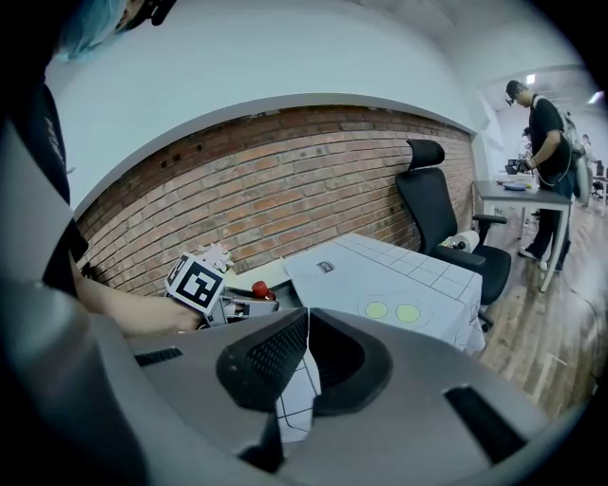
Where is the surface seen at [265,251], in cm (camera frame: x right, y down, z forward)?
(-19.5, 5.2, 67.3)

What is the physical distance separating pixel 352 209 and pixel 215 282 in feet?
2.363

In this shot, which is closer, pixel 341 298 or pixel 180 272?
pixel 180 272

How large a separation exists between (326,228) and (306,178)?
265mm

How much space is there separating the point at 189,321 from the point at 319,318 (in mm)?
217

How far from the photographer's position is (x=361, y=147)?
0.691 metres

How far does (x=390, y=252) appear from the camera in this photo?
45.4 centimetres

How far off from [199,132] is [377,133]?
37.69 inches

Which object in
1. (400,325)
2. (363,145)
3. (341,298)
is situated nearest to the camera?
(400,325)

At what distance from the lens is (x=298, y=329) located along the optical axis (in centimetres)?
8.3

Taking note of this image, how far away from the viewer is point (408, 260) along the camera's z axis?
1.230ft

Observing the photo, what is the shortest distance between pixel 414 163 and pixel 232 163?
95.7 cm

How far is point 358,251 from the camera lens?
53.9cm

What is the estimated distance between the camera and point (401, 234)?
2.911 feet

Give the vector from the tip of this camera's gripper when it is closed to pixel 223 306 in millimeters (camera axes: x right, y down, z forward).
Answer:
(-128, 55, 98)

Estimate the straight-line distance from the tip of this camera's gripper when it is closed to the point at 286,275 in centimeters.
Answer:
27.3

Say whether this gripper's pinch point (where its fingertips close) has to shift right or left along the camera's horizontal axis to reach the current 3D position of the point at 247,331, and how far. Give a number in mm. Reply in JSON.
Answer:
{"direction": "left", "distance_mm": 22}

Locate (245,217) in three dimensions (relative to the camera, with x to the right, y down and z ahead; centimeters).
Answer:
(-27.4, -10.2, 61.8)

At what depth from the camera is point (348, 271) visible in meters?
0.436

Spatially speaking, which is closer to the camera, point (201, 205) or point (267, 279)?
point (267, 279)

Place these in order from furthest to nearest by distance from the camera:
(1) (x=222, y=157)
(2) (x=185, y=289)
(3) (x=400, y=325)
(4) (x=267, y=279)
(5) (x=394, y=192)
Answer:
(5) (x=394, y=192), (1) (x=222, y=157), (4) (x=267, y=279), (3) (x=400, y=325), (2) (x=185, y=289)

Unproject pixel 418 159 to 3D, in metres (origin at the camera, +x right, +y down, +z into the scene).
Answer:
(0.631, -0.452, 0.623)

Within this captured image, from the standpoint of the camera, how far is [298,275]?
0.499m

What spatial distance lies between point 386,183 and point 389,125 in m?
0.406

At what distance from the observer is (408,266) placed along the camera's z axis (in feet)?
1.159

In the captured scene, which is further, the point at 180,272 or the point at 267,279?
the point at 267,279

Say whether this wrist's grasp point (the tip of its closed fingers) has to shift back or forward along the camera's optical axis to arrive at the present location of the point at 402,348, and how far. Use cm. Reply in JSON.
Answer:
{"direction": "back", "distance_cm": 6.1}
